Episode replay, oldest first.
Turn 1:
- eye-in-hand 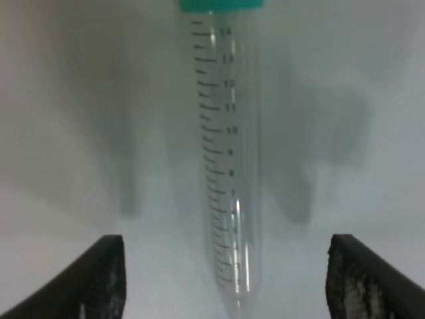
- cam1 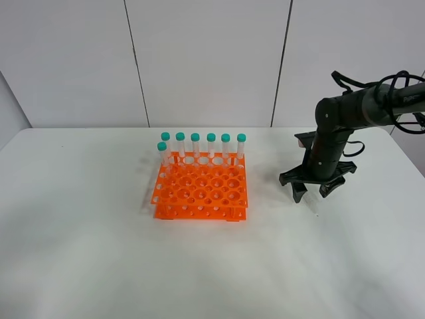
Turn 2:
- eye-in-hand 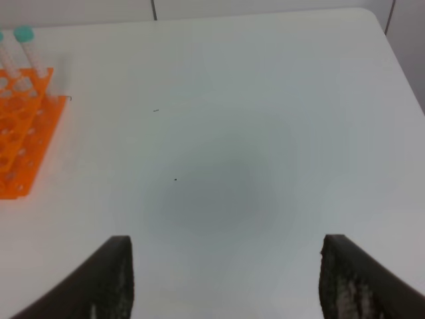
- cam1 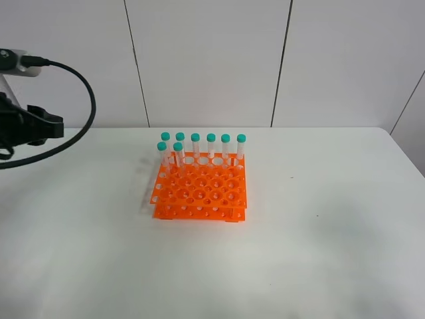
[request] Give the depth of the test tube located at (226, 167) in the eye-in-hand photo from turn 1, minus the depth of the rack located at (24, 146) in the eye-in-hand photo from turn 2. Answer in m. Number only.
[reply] -0.322
